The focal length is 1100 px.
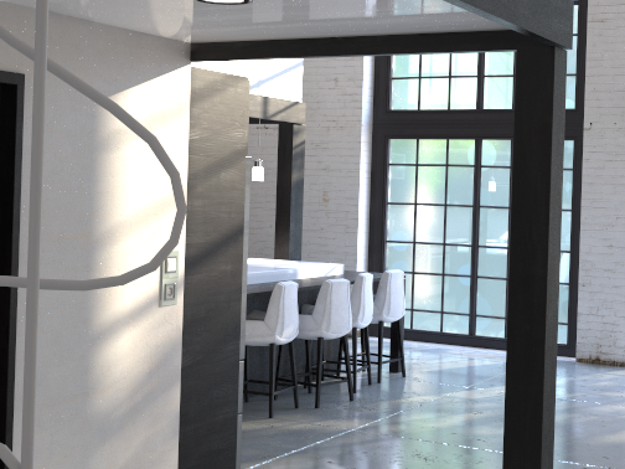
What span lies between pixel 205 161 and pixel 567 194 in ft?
21.0

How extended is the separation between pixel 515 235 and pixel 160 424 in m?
1.96

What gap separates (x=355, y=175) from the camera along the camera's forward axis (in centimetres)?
1200

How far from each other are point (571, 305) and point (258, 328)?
14.7ft

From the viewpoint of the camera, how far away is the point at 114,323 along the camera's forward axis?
489 cm

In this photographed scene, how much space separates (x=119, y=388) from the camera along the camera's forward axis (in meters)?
4.94

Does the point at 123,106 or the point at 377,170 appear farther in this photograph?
the point at 377,170

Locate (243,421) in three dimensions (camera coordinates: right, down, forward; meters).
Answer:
(-0.47, 1.28, 7.63)

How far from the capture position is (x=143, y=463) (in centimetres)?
511

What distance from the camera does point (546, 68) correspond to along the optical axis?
13.9 ft

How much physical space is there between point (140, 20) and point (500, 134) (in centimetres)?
734

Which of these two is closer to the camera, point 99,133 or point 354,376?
point 99,133

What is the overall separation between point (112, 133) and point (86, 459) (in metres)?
1.40

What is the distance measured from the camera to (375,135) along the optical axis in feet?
39.9

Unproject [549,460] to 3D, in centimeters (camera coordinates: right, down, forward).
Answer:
(95, 90, 438)

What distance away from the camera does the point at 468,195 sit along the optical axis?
11.7 m

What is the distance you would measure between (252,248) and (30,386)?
12.3 meters

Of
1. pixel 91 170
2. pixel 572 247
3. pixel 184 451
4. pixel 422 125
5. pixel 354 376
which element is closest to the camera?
pixel 91 170

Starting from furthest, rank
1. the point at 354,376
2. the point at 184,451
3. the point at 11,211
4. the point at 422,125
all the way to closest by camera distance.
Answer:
the point at 422,125
the point at 354,376
the point at 184,451
the point at 11,211

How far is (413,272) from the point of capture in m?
12.0

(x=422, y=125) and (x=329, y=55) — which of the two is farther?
(x=422, y=125)

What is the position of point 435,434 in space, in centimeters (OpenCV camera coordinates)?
(82, 133, 735)

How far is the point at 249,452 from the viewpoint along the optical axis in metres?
6.75
